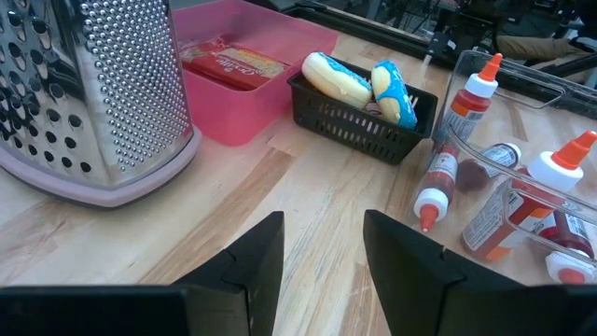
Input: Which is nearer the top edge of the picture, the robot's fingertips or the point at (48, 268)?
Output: The robot's fingertips
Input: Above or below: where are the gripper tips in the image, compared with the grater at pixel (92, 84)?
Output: Below
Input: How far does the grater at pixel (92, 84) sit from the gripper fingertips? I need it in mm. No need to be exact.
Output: Roughly 157 mm
